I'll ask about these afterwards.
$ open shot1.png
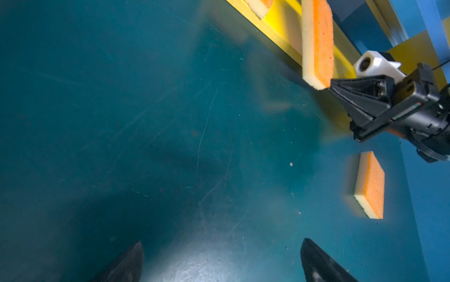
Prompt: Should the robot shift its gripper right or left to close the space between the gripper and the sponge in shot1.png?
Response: right

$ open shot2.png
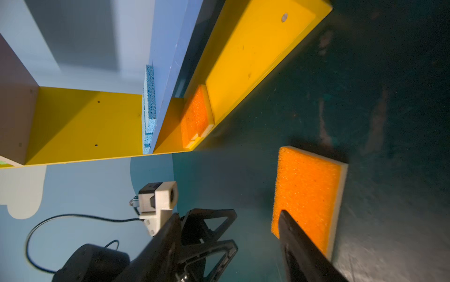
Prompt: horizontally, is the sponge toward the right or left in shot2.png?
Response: right

